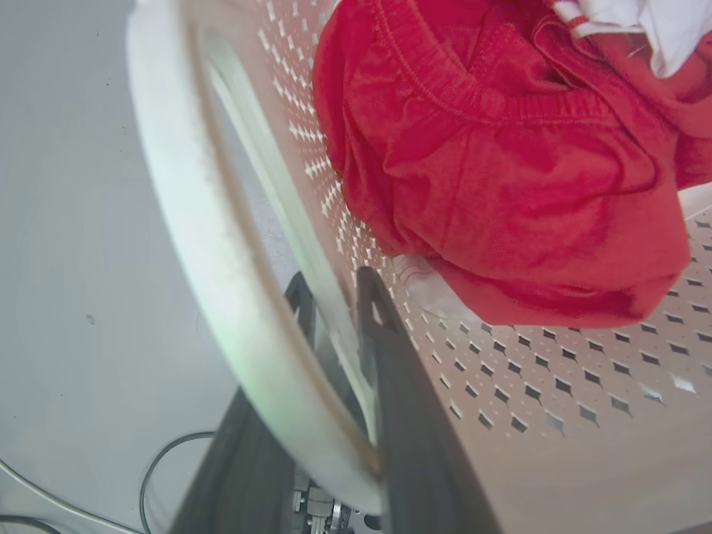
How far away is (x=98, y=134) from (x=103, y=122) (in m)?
0.015

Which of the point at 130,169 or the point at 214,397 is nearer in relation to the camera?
the point at 130,169

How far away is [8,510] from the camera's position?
0.510 m

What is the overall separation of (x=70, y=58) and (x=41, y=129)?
81 millimetres

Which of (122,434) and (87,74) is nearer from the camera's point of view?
(87,74)

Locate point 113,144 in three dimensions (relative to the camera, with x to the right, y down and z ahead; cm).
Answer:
(-25.5, -12.8, 36.6)

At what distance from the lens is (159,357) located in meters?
0.432

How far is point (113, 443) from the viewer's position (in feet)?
1.520

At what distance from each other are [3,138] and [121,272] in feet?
0.619

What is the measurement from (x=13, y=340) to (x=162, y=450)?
9.08 inches

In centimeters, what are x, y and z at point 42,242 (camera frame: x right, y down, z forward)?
(-35.9, -2.8, 39.7)

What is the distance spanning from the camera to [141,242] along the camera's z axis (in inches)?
15.60

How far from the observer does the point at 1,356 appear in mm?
435

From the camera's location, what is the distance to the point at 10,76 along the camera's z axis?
34.5cm

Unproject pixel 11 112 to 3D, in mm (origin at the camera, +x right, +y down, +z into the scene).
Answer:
(-366, -164, 356)

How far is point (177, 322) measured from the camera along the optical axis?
0.419 meters

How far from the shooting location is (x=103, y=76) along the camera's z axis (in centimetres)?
34.7

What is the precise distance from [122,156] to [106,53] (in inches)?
3.98

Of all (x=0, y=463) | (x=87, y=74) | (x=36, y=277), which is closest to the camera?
(x=87, y=74)

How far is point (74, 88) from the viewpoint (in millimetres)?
350

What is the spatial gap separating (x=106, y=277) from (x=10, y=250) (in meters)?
0.119

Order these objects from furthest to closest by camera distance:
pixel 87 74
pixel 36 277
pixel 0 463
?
pixel 0 463 > pixel 36 277 > pixel 87 74
